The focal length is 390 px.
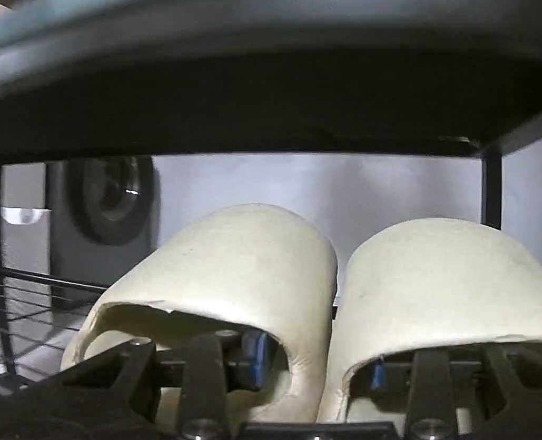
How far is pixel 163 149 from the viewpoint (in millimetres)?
447

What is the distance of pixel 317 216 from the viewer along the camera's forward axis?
1.537m

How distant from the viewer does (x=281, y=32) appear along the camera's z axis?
0.475 feet

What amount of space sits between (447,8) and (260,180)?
1484mm

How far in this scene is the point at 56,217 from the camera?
3.767 ft

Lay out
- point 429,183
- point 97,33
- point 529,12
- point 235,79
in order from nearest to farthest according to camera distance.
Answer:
point 529,12 → point 97,33 → point 235,79 → point 429,183

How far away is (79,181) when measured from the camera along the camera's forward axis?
4.026 feet

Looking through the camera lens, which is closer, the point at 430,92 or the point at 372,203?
the point at 430,92

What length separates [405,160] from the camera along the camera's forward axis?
144.6 cm

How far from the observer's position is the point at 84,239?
50.36 inches

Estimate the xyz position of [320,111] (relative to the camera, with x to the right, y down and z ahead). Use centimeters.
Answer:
(3.5, -7.9, 27.8)

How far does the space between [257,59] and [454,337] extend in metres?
0.150

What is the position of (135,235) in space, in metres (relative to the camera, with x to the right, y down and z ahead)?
(-0.554, 0.059, 1.534)

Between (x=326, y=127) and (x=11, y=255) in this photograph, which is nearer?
(x=326, y=127)

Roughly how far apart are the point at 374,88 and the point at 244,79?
0.076 m

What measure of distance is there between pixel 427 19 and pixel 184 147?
1.133 ft

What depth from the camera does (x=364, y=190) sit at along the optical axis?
1489 mm

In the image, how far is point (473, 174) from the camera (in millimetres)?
1375

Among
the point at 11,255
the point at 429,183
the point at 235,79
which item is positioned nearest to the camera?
the point at 235,79

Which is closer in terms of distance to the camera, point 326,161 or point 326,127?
point 326,127

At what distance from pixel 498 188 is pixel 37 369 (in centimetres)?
94.7

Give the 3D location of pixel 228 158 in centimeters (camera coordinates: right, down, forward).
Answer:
(-18.1, -25.5, 163.0)
